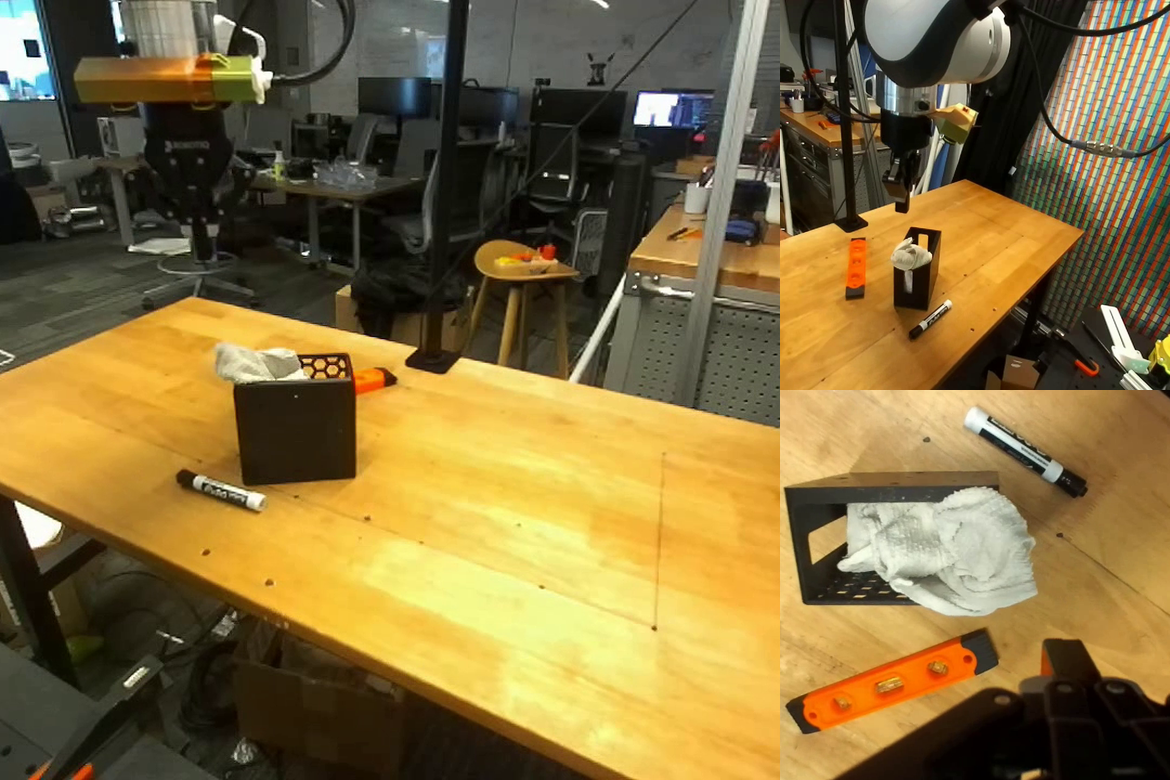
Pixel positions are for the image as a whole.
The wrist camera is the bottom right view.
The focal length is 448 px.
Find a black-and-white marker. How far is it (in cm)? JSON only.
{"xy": [1024, 451], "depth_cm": 37.5}
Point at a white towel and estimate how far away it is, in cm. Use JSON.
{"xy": [981, 548], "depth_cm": 26.3}
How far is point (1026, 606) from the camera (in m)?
0.442
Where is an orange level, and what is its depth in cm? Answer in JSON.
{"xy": [890, 684], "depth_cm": 46.3}
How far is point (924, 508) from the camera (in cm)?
31.1
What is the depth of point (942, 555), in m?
0.311
